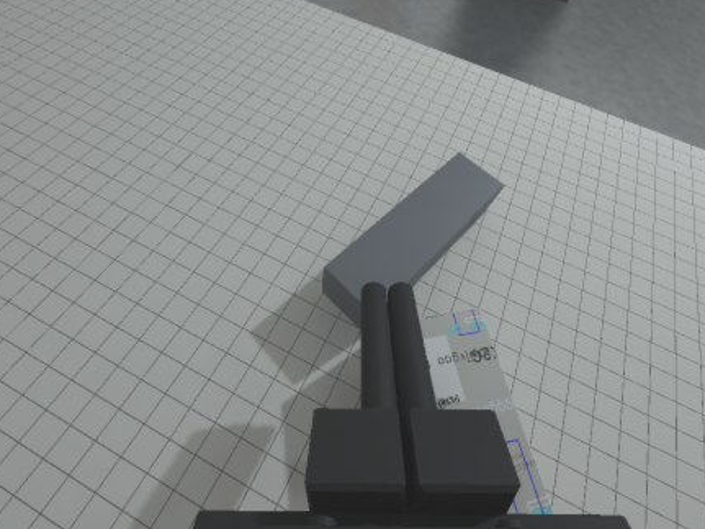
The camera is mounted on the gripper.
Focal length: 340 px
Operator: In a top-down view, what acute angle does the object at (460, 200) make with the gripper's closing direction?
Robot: Around 46 degrees.
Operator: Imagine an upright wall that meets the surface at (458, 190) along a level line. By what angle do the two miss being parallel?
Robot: Around 90 degrees.
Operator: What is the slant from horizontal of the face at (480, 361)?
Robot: Around 0 degrees.
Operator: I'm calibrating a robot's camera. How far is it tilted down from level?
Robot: Around 65 degrees.
